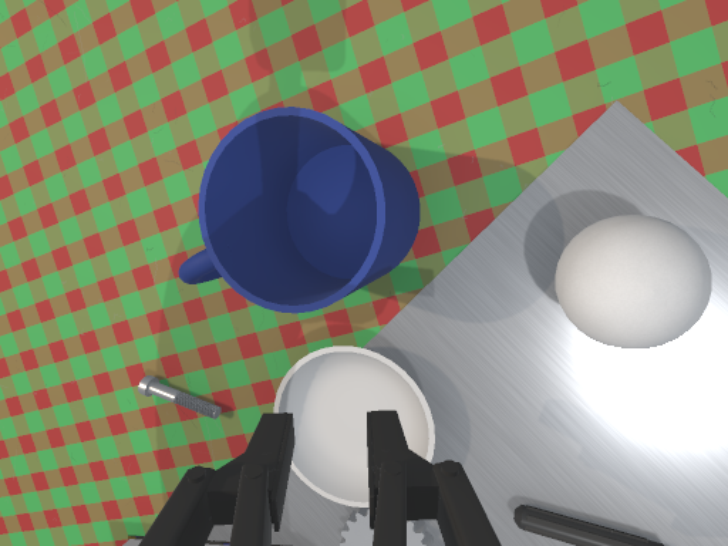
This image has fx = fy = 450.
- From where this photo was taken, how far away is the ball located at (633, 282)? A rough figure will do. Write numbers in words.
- Sixteen centimetres
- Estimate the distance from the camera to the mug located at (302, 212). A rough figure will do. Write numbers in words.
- Twenty-five centimetres
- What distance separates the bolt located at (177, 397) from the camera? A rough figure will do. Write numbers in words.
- Twenty-eight centimetres
